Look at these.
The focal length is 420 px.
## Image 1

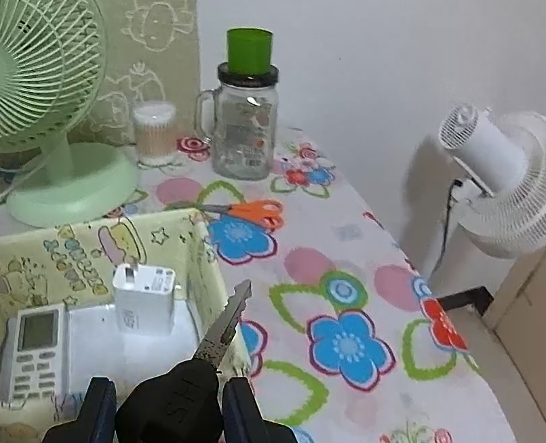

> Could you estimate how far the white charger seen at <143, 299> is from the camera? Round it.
The distance between the camera and the white charger seen at <143, 299> comes out to 12 in.
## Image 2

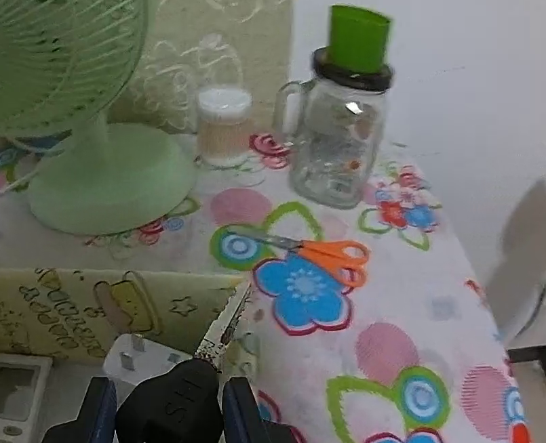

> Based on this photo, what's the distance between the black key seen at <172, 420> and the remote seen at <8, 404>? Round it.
The distance of the black key seen at <172, 420> from the remote seen at <8, 404> is about 7 in.
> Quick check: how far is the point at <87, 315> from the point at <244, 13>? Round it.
The distance of the point at <87, 315> from the point at <244, 13> is about 14 in.
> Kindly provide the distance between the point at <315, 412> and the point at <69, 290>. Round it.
The point at <315, 412> and the point at <69, 290> sit about 7 in from each other.
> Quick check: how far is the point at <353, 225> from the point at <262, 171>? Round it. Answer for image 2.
Between the point at <353, 225> and the point at <262, 171>, the distance is 4 in.
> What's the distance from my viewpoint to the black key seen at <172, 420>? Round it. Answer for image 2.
The z-distance from the camera to the black key seen at <172, 420> is 4 in.
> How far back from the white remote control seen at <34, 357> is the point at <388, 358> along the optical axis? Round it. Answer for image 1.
From the viewpoint, the point at <388, 358> is farther than the white remote control seen at <34, 357> by approximately 3 in.
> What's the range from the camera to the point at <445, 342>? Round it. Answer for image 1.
The point at <445, 342> lies at roughly 15 in from the camera.
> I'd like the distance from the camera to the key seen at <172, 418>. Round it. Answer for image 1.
The key seen at <172, 418> is at a depth of 4 in.
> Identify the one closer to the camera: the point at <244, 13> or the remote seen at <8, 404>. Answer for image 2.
The point at <244, 13> and the remote seen at <8, 404> differ in depth, and the closer of them is the remote seen at <8, 404>.
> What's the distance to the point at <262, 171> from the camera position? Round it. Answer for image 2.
The camera sees the point at <262, 171> at a depth of 18 in.
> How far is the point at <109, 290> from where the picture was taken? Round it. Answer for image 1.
The point at <109, 290> sits 13 in from the camera.
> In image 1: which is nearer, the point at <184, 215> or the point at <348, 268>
Between the point at <348, 268> and the point at <184, 215>, the nearer to the camera turns out to be the point at <184, 215>.
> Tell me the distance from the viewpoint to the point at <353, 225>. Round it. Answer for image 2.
From where the picture was taken, the point at <353, 225> is about 16 in away.
